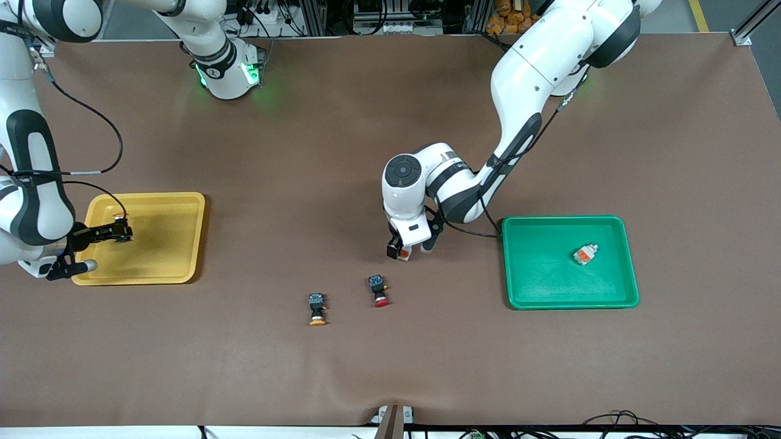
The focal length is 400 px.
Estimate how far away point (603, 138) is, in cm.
121.4
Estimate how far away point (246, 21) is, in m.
2.26
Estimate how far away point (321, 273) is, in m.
1.08
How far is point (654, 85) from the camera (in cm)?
128.3
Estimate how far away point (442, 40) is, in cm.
133.9
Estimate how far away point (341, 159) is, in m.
1.20
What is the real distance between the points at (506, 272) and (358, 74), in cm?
77.5
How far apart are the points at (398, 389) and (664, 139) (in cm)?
107.2
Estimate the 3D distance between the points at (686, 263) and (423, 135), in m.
0.81
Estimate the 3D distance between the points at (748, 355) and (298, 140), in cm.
133.1
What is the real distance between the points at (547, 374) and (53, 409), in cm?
120.9
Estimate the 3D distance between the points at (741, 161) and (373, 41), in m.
1.19
